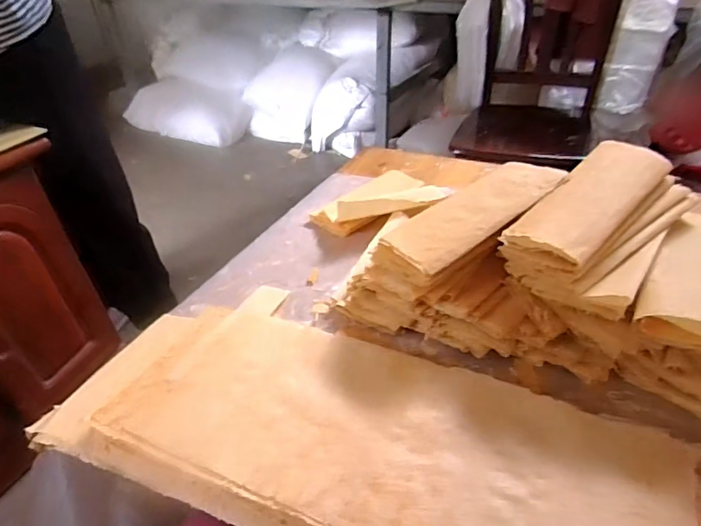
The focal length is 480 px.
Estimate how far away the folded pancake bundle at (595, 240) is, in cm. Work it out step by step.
Edge pixels: (642, 147), (549, 301)
True size ~ 24.4 cm
Apparent size = sqrt((642 - 549)**2 + (301 - 147)**2) = 180 px
Depth = focal length * true size / apparent size = 480 * 24.4 / 180 = 65.1 cm
